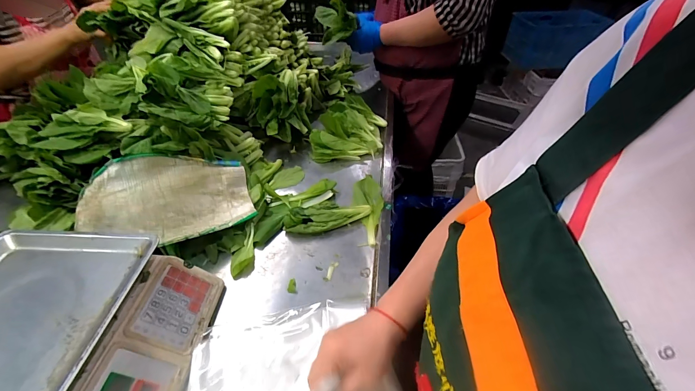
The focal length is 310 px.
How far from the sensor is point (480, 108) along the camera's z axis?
233.0 cm

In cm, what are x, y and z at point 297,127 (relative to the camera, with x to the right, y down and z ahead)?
(-12.6, -17.3, 78.3)

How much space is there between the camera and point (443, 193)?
1762mm

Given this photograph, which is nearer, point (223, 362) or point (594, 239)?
point (594, 239)

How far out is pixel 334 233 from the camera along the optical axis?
60.3cm

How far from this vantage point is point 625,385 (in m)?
0.15

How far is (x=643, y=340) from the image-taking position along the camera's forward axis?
15.6 centimetres

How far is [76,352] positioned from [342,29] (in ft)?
2.85

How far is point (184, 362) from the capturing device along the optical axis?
0.41 m

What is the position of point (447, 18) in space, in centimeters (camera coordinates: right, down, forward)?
(23.6, -41.9, 73.0)

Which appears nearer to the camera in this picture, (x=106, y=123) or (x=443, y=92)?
(x=106, y=123)

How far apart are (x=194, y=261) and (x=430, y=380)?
0.47 metres

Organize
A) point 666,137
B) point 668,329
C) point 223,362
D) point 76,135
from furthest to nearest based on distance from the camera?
point 76,135 → point 223,362 → point 666,137 → point 668,329

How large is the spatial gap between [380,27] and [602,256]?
856mm

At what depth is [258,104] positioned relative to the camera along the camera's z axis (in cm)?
76.6

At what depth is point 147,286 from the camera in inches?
17.00

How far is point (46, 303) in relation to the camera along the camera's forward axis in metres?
0.40

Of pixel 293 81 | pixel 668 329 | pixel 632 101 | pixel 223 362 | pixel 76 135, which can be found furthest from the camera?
pixel 293 81

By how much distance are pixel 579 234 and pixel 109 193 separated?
698 mm

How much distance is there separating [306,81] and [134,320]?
70.2 centimetres

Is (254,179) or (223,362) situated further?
(254,179)

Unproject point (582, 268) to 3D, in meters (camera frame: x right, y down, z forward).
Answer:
(0.138, 0.043, 0.182)

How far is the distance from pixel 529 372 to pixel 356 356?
0.18m
